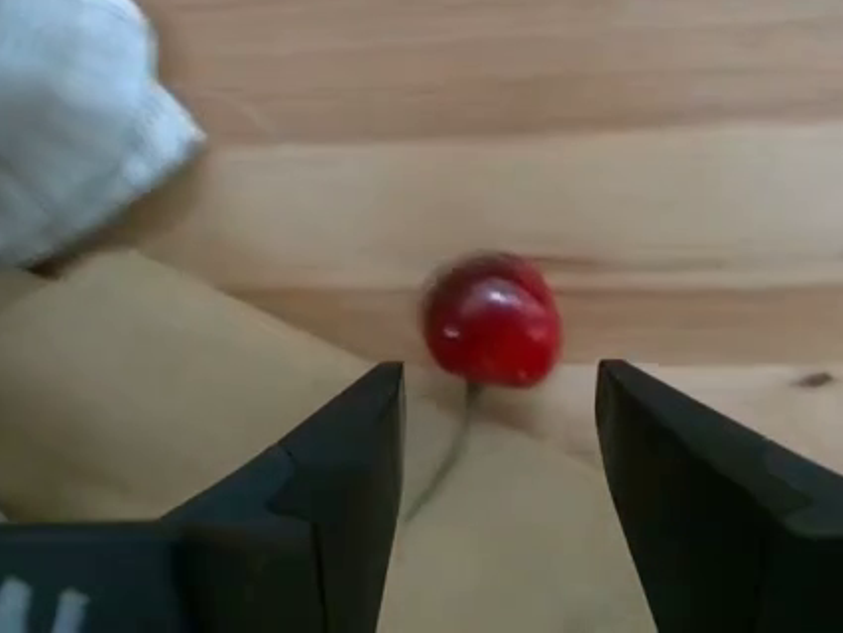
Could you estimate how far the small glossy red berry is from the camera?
Around 10.8 centimetres
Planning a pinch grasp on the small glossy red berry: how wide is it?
Around 2.4 centimetres
